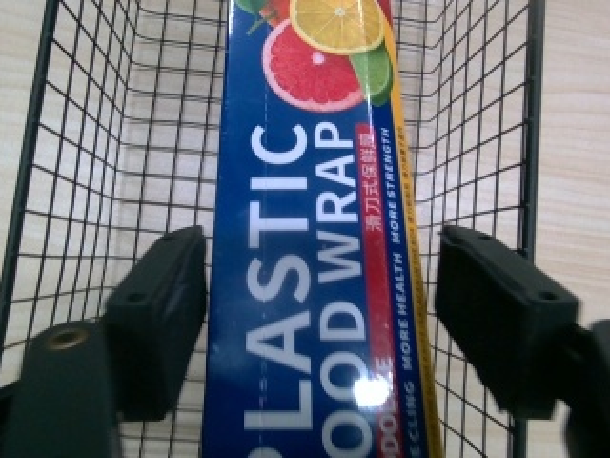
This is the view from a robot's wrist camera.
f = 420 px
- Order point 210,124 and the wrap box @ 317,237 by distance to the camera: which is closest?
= wrap box @ 317,237
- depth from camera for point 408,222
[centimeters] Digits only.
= 8.7
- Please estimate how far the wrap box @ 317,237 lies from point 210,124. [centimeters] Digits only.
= 13.1
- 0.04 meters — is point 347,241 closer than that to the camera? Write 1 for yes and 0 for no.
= 0
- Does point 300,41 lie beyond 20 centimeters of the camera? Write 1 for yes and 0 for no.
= 0
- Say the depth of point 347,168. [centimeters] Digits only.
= 8.8
